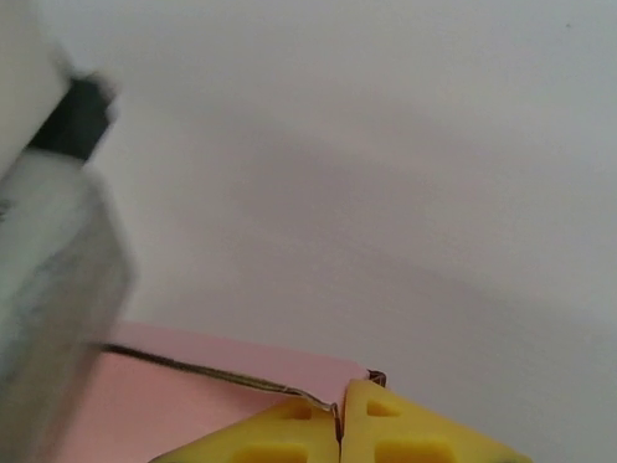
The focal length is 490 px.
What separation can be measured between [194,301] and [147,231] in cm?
5.6

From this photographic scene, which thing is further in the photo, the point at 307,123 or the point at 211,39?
the point at 211,39

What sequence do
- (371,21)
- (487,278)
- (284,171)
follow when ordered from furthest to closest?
(371,21), (284,171), (487,278)

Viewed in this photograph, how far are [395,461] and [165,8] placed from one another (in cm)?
40.6

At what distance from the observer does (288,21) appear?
0.35 metres

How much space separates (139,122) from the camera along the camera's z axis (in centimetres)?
32.5

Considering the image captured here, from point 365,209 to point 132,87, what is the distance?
20.3cm

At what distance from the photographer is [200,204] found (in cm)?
27.6

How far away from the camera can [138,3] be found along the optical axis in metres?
0.41

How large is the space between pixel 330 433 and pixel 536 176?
0.682 ft

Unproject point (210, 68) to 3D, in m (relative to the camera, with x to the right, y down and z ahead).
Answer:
(-0.068, -0.113, 0.338)

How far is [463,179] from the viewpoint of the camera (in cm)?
24.7

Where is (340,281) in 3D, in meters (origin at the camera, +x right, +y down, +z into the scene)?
(0.016, 0.024, 0.232)

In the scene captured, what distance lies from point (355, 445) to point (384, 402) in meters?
0.01

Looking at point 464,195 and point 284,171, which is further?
point 284,171

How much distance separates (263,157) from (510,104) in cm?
14.4

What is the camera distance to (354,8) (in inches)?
13.46

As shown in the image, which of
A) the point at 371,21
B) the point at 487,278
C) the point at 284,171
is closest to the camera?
the point at 487,278

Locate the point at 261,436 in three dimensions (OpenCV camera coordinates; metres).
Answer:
(-0.007, 0.030, 0.072)

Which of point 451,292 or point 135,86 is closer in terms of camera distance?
point 451,292

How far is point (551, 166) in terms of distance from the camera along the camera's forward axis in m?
0.24

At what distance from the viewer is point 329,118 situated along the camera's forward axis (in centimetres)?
28.9

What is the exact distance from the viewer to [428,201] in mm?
244
